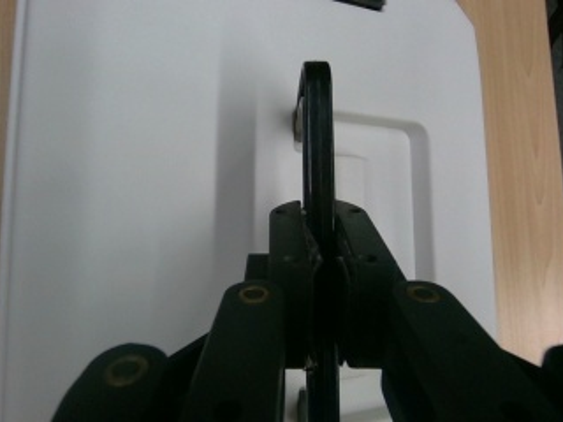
**Question:** Along the viewing direction, how far away is the surface at (255, 322)? No need to be exact.
**Answer:** Approximately 0.06 meters

**Question:** Which is the more distant of the surface at (523, 352) and the surface at (426, 308)?
**Answer:** The surface at (523, 352)

**Question:** depth check: the surface at (558, 99) vs the surface at (261, 338), which is farther
**Answer:** The surface at (558, 99)

